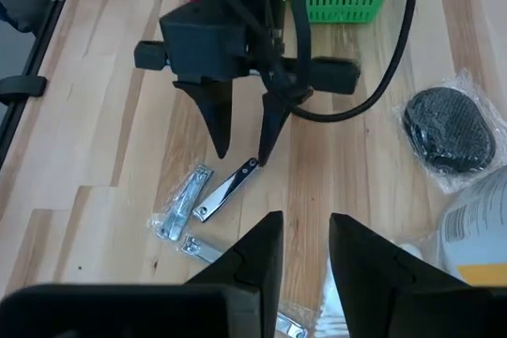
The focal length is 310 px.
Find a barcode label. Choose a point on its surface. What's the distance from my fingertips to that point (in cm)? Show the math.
Where the fingertips would meet: at (307, 222), depth ≈ 10.9 cm
Barcode label: at (455, 217), depth ≈ 23.7 cm
Forward = object depth - fingertip depth = 23.7 - 10.9 = 12.8 cm
Right of the fingertips ≈ 12.8 cm
Down from the fingertips ≈ 1.8 cm
Straight-line distance = √(forward² + right² + down²) = √(12.8² + 12.8² + 1.8²) = 18.2 cm
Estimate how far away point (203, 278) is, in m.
0.060
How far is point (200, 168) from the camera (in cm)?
30.5
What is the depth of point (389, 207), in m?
0.283
